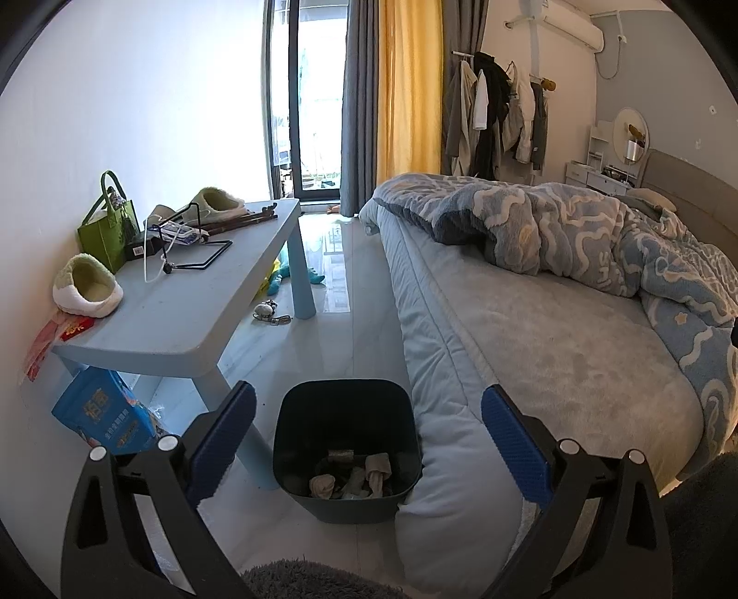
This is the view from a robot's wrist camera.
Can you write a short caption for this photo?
A robot gripper's view of a bedroom with an unmade bed, a cluttered table and an open bin on the floor.

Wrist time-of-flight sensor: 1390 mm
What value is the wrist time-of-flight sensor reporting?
The wrist time-of-flight sensor is reporting 1390 mm.

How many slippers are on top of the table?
There are two slippers on the table.

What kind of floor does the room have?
The room has a shiny, light-coloured floor.

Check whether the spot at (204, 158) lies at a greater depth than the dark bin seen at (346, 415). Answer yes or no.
Yes.

